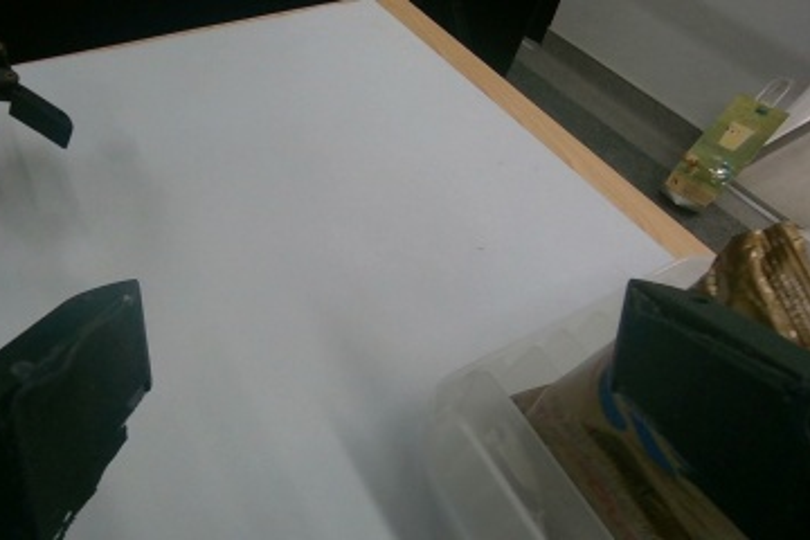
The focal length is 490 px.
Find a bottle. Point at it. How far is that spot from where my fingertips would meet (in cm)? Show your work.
Where the fingertips would meet: at (375, 298), depth ≈ 11.2 cm
Bottle: at (725, 154), depth ≈ 121.9 cm
Forward = object depth − fingertip depth = 121.9 − 11.2 = 110.7 cm
Right of the fingertips ≈ 96.8 cm
Down from the fingertips ≈ -29.6 cm
Total distance = √(forward² + right² + down²) = √(110.7² + 96.8² + (-29.6)²) = 150.0 cm
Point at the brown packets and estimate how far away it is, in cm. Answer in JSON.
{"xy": [775, 275], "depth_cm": 11.5}
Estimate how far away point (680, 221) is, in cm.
129.4
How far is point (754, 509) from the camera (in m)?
0.065
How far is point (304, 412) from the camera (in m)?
0.280
